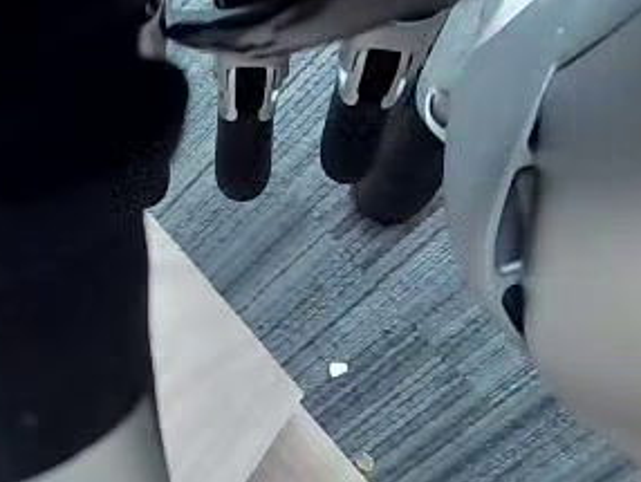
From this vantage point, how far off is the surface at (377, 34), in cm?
15.3
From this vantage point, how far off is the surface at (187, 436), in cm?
28.4
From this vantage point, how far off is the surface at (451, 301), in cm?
57.8
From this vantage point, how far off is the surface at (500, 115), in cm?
14.4
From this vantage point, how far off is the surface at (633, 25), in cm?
11.8
